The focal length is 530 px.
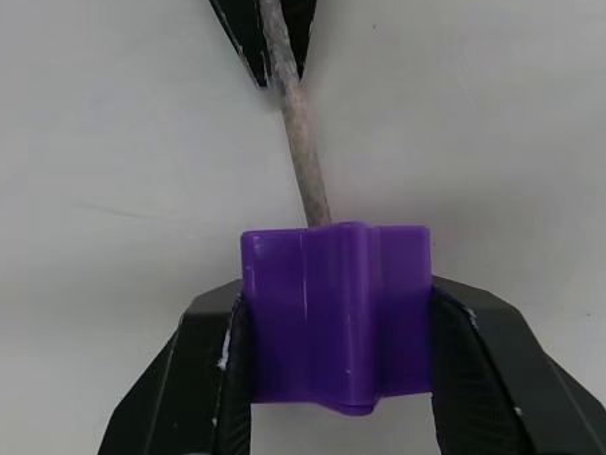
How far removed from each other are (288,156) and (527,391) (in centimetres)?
6.2

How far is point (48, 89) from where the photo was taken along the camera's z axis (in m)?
0.108

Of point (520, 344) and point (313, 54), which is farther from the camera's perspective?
point (313, 54)

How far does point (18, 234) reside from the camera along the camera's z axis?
105 millimetres

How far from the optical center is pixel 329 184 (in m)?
0.103

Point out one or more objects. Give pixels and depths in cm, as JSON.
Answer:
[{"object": "block", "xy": [335, 313], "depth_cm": 8.1}]

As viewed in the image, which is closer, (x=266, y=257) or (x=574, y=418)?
(x=574, y=418)

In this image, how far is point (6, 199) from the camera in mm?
106

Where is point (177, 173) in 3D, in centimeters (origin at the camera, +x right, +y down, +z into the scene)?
(-2.5, -1.1, 10.5)

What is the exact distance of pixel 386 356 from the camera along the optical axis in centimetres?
8.5

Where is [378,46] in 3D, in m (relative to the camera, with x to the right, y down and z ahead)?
(0.015, -0.036, 0.107)

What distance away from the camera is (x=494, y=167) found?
0.105 m

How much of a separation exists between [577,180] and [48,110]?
0.107 m

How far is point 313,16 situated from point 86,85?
0.158 feet

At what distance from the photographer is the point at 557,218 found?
10.4cm

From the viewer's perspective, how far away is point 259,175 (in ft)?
0.343

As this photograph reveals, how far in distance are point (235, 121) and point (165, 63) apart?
0.74 inches

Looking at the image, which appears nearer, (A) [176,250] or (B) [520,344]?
(B) [520,344]
